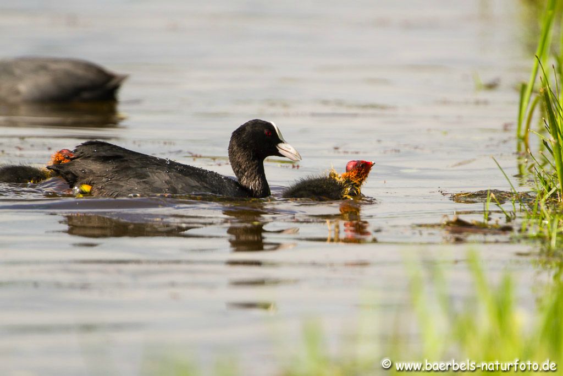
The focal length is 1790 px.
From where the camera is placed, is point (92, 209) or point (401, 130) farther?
point (401, 130)

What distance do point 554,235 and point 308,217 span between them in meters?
3.04

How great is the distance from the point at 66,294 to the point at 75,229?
10.7ft

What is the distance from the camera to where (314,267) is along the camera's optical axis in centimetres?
1061

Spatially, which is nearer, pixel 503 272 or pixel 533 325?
pixel 533 325

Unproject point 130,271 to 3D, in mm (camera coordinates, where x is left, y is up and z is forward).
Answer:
(856, -471, 10172)

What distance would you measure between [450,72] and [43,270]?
81.3 ft

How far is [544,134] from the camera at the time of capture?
910 inches

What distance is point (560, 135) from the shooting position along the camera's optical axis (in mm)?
13078

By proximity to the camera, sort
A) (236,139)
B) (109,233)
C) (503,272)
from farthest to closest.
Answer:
(236,139) > (109,233) > (503,272)

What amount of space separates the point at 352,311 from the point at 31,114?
16856 millimetres

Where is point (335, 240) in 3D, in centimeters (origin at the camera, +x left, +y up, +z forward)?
(-37, -36, 1212)

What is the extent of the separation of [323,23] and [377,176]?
105 ft

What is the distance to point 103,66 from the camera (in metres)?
34.4

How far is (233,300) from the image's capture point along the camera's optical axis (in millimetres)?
9164

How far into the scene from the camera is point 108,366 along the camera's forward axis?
7.29 m

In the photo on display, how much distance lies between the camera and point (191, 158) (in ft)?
64.1

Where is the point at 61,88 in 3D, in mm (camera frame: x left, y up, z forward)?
(3313, 1497, 26969)

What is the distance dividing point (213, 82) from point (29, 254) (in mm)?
20250

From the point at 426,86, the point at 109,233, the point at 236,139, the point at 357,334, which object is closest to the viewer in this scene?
the point at 357,334

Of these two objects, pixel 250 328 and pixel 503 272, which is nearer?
pixel 250 328

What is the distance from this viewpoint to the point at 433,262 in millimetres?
10539

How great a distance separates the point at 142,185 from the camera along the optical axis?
47.6 feet
